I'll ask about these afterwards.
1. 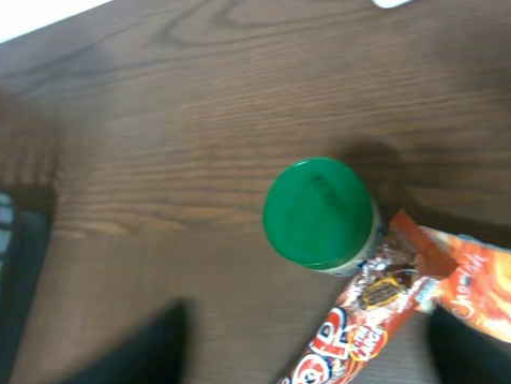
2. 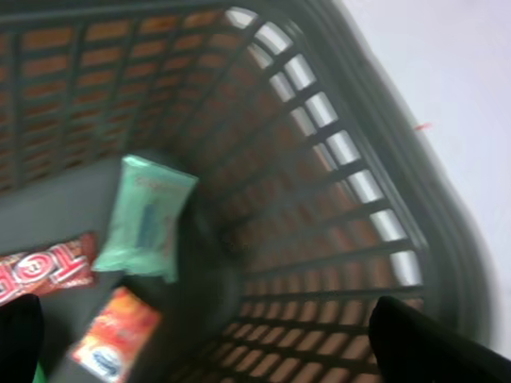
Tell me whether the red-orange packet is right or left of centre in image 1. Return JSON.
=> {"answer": "right"}
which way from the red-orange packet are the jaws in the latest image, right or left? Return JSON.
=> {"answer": "right"}
